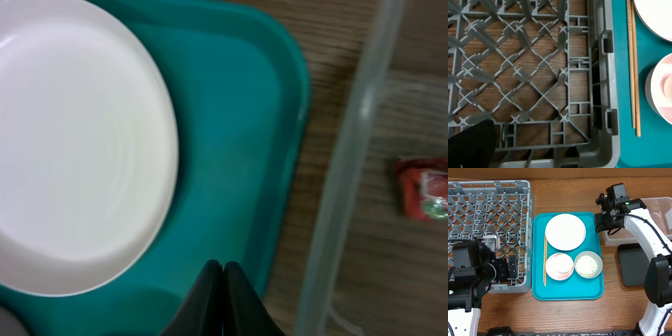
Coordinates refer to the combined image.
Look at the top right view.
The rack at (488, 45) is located 23.1 cm from the end effector's fingertips.
